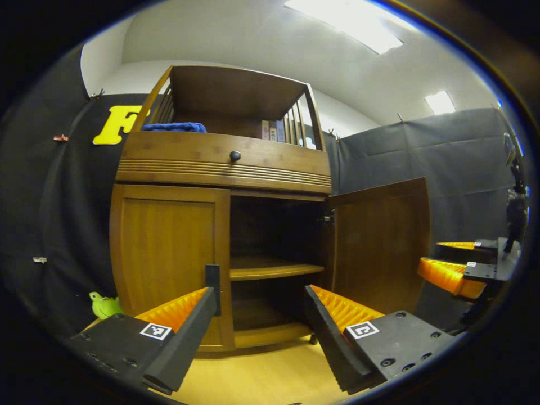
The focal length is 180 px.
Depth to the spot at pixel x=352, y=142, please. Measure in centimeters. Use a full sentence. The z-distance from the camera to the spot at pixel x=352, y=142 is 130.1 cm.
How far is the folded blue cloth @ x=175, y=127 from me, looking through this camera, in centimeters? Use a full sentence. The folded blue cloth @ x=175, y=127 appears at a camera distance of 42.5 cm.
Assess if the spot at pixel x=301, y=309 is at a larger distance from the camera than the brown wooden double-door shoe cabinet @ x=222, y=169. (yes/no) yes
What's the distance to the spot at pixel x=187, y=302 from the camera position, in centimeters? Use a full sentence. The depth of the spot at pixel x=187, y=302 is 10.5 cm.
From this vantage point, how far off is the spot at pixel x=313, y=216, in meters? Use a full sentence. The spot at pixel x=313, y=216 sits 0.544 m from the camera.
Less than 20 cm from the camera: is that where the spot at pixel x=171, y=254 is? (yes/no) no
